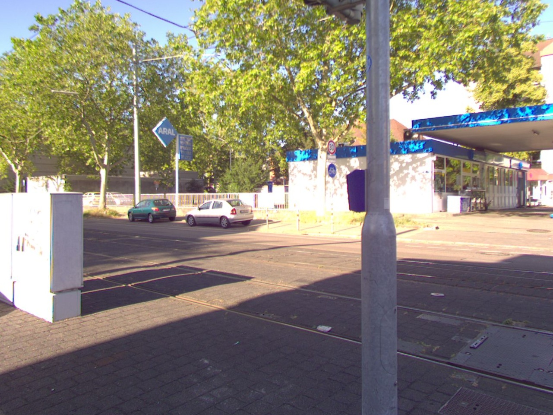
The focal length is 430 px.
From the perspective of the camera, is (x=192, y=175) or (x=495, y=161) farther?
(x=192, y=175)

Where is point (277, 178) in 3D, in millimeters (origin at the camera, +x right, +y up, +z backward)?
(189, 4804, -72363)

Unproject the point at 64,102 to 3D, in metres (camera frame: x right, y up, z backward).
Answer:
(-14.39, 6.93, -28.57)

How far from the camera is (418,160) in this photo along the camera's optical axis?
23.3m

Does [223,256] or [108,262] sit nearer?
[108,262]

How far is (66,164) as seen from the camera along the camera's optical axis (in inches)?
2703

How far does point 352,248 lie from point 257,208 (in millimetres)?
14079

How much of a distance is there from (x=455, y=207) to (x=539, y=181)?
3174 centimetres

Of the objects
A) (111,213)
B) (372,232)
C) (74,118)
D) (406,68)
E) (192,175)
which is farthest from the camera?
(192,175)

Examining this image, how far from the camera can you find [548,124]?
21267 mm

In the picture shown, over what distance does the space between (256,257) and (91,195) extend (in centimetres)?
3535

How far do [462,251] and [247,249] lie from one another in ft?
18.9

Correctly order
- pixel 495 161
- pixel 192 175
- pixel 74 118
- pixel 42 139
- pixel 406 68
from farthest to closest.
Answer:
pixel 192 175 → pixel 42 139 → pixel 74 118 → pixel 495 161 → pixel 406 68

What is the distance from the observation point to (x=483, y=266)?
8.35m

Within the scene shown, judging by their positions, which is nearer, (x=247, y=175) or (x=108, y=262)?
(x=108, y=262)

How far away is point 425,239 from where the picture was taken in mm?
15332

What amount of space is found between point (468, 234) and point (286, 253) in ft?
29.3

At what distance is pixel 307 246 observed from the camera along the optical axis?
39.4 ft

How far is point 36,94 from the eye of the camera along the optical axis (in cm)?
2923

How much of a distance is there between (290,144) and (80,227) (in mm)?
58314

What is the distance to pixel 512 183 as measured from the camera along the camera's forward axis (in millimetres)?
37588

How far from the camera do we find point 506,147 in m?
31.3

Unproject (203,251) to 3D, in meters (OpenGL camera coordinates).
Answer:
(-1.81, -1.06, -10.69)
